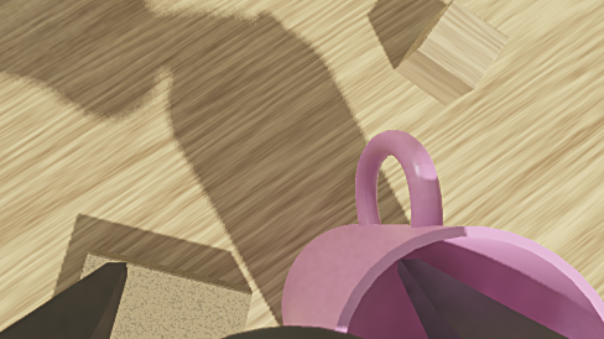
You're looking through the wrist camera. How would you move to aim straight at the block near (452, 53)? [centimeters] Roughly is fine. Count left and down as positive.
-10, -5
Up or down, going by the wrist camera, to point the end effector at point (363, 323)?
down
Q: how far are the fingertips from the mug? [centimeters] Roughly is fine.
9
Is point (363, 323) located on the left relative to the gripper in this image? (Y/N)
N
